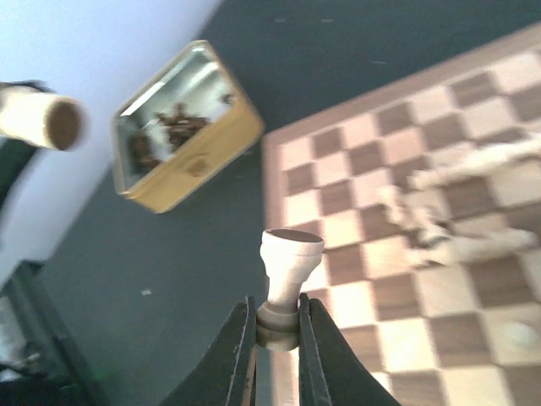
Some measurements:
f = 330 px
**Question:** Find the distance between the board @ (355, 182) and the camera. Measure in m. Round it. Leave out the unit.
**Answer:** 0.28

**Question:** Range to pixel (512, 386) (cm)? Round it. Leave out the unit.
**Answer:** 18

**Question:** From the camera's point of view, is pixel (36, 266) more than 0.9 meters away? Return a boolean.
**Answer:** false

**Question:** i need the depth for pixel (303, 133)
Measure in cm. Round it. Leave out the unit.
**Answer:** 33

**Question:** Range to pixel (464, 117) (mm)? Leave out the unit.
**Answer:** 251

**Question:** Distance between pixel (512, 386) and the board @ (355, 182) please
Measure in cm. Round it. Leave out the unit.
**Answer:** 16

